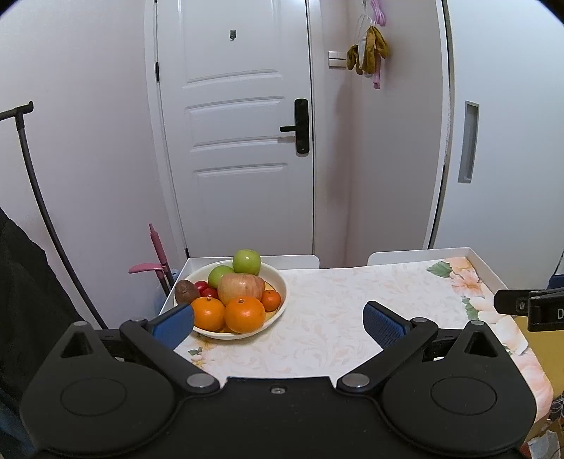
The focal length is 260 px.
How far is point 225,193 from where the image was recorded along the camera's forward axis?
1378 millimetres

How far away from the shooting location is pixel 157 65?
3.334 ft

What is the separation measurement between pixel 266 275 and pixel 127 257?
794 mm

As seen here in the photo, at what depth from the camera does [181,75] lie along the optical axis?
106.0 centimetres

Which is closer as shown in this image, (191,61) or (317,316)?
(317,316)

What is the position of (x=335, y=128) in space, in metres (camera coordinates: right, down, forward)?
(0.283, -0.579, 1.199)

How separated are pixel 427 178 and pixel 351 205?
78.9 centimetres

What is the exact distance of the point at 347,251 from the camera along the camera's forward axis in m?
1.524

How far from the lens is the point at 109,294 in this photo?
850 mm

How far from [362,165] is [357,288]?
0.766 m

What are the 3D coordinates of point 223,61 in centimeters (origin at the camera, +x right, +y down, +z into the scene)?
(-26.8, -89.1, 103.6)

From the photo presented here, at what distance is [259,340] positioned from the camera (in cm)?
39.7

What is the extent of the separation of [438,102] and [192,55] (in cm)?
114.8

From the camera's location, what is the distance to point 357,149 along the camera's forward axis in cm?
113.1

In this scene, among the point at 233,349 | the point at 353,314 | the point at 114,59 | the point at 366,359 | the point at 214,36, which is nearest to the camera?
the point at 366,359

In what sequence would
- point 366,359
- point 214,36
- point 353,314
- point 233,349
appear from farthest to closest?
point 214,36 > point 353,314 > point 233,349 > point 366,359

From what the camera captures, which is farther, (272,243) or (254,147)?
(272,243)

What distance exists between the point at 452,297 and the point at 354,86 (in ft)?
3.377

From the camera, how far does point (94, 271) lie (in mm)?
772

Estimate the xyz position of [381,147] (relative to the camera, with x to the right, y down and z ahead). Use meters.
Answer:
(0.365, -0.344, 0.836)

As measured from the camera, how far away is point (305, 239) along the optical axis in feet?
4.971

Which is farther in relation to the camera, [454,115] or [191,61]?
[191,61]

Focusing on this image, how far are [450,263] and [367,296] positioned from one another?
24.8cm
